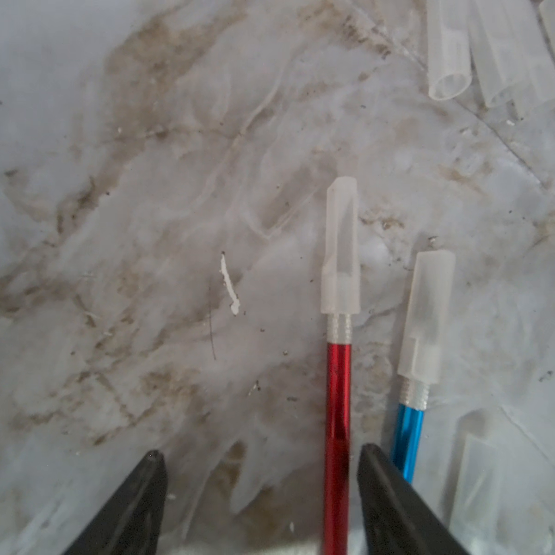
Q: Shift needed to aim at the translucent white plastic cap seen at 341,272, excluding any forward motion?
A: 1.1 inches right / 1.7 inches up.
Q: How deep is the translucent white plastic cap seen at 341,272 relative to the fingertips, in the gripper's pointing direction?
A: 1.4 inches.
